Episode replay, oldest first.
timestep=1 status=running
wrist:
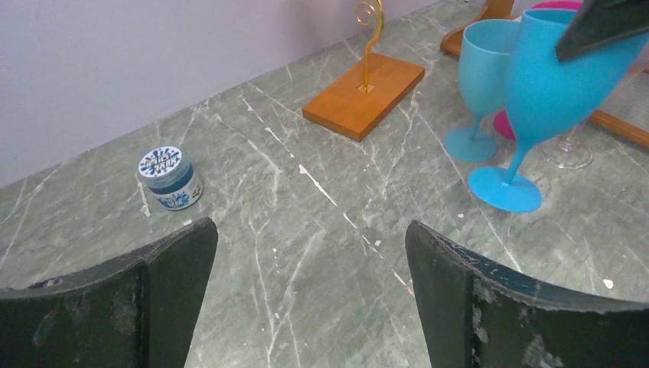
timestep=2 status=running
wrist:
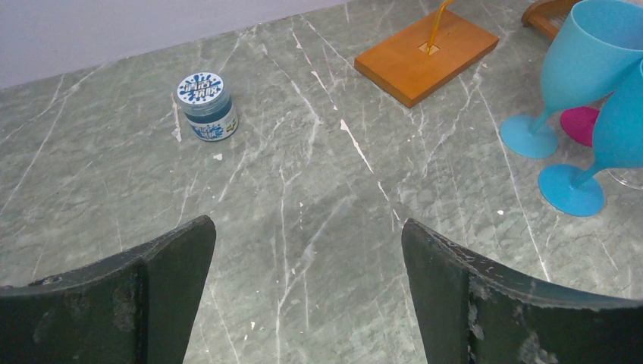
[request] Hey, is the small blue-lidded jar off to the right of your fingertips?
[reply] no
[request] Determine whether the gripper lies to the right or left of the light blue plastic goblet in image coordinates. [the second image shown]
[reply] left
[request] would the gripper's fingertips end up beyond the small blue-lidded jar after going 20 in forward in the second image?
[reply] yes
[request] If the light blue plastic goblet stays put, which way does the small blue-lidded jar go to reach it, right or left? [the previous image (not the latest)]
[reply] right
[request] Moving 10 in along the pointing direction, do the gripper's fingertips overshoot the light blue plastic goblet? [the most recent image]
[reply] yes
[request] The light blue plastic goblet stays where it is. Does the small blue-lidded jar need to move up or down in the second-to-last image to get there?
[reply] up
